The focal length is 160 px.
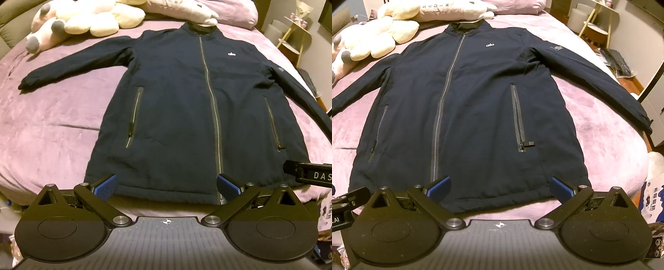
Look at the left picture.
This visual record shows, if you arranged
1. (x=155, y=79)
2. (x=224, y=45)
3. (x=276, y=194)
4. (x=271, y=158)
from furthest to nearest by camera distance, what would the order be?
(x=224, y=45) → (x=155, y=79) → (x=271, y=158) → (x=276, y=194)

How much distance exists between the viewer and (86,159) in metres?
0.285

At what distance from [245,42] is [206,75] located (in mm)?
382

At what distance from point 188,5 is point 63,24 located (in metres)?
0.663

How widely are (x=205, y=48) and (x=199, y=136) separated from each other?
0.399m

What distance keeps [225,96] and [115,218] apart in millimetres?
369

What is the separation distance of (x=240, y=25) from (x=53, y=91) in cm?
111.3

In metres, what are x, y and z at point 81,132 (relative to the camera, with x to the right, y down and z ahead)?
(-0.192, -0.012, 0.312)

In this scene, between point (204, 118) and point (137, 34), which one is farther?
point (137, 34)

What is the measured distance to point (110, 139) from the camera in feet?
0.943

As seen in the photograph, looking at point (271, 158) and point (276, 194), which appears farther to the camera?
point (271, 158)

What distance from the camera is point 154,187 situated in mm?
249

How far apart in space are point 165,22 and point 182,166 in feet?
2.670

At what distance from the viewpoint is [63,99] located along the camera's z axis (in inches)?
14.05

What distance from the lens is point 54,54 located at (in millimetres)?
514

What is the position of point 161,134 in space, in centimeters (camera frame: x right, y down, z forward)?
(-1.1, -0.6, 29.8)

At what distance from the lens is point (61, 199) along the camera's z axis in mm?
65

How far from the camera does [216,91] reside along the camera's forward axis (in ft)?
1.214

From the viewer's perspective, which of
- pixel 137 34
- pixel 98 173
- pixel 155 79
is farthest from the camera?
pixel 137 34

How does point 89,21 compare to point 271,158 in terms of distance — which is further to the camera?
point 89,21

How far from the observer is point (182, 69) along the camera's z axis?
1.349 ft

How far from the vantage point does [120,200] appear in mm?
244

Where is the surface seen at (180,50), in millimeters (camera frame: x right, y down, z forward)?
(47, -301, 475)
